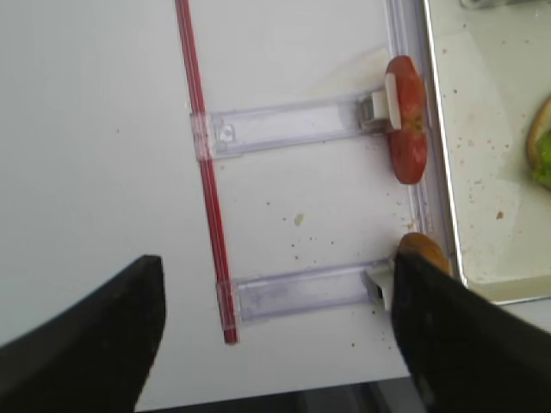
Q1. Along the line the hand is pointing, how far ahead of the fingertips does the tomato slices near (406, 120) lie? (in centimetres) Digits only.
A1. 18.5

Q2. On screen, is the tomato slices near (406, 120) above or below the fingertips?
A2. above

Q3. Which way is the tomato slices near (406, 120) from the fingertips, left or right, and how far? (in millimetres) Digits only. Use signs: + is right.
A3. +91

